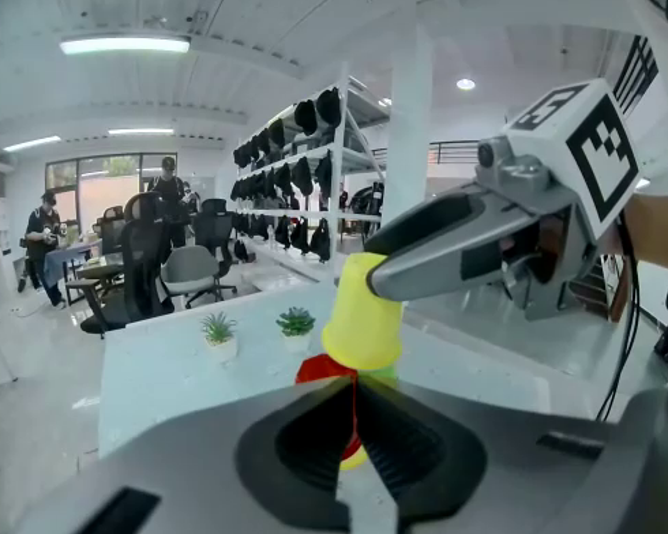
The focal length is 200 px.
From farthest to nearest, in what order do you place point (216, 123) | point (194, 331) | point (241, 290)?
point (216, 123) > point (241, 290) > point (194, 331)

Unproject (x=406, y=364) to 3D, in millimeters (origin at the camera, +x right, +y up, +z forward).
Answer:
(140, -190, 359)

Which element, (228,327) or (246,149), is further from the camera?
(246,149)

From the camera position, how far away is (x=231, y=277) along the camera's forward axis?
115.04 inches

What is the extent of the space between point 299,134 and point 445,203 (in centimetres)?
188.3

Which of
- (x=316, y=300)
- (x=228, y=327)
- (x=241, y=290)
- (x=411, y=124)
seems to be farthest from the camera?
(x=241, y=290)

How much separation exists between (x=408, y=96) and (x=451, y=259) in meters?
1.68

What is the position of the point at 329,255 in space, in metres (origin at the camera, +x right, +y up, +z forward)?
(-0.031, 0.074, 1.294)

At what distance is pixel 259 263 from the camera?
11.821ft

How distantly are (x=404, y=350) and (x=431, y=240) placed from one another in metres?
0.36

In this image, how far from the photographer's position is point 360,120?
1557 millimetres

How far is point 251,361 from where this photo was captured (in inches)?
13.96

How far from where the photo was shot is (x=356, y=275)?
13.8 cm

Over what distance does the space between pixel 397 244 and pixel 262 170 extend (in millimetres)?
2032

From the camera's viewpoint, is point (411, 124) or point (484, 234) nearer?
point (484, 234)

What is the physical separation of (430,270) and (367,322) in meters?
0.06

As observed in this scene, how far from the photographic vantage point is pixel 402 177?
4.349 ft

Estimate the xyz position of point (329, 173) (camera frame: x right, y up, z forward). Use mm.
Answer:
(-33, 559, 1174)

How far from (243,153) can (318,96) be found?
4.311 ft

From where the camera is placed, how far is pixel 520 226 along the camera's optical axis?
0.260 ft

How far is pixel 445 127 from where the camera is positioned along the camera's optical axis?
5.20 metres

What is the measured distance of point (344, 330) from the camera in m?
0.14
